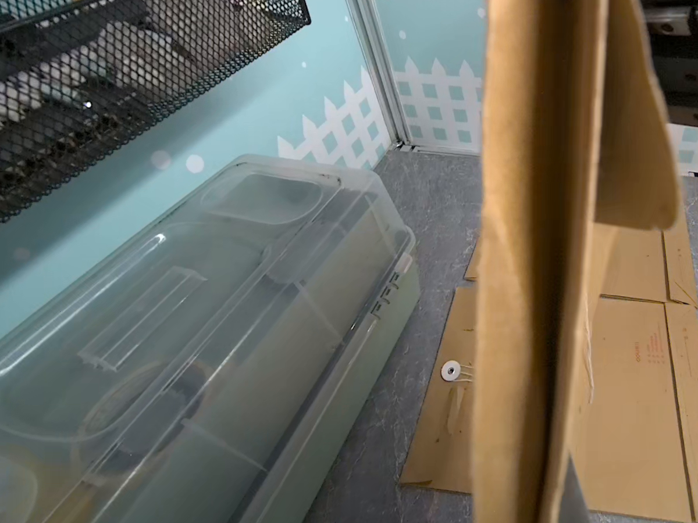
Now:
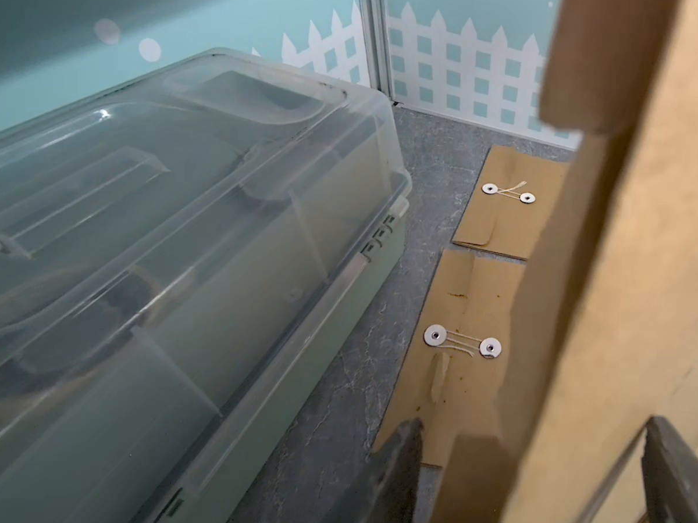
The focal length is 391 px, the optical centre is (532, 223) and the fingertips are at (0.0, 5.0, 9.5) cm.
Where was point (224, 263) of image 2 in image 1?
[252, 351]
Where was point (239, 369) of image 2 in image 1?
[276, 431]
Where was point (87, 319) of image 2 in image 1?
[162, 406]
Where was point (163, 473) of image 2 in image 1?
[223, 521]
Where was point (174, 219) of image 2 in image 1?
[212, 321]
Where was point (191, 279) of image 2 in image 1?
[231, 363]
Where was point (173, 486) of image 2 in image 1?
out of view
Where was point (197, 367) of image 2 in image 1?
[240, 437]
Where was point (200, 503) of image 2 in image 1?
out of view
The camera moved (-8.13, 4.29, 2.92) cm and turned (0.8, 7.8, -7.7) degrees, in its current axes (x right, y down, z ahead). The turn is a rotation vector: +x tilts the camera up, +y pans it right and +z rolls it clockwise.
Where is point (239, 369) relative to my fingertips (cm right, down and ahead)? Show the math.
Same point in image 1: (276, 431)
Lens distortion: small
Without the rotation = (276, 431) rotated by (-0.8, -7.8, 7.7) degrees = (159, 418)
Disparity in x = 159 - 239 = -80 px
Pixels from centre = 159 - 532 = -373 px
Depth = (focal length * move right - pixels from centre * move ahead) / disparity = (391 * (-8.13) - (-373) * 2.92) / (-80) = (-3178.83 - (-1089.16)) / (-80) = -2089.67 / (-80) = 26.1 cm
Right of the camera ~ -19.6 cm
Down from the camera ~ 9.2 cm
Offset = (right, down, depth) - fingertips = (-19.6, 9.2, 26.1) - (0.0, 5.0, 9.5) = (-19.6, 4.2, 16.6) cm
Between the fingers? no
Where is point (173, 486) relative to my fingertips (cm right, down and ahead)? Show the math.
Same point in image 1: out of view, so can't triangulate
Estimated depth ~ 22.3 cm
Right of the camera ~ -20.6 cm
Down from the camera ~ 14.1 cm
Offset = (right, down, depth) - fingertips = (-20.6, 14.1, 22.3) - (0.0, 5.0, 9.5) = (-20.6, 9.1, 12.8) cm
Between the fingers? no
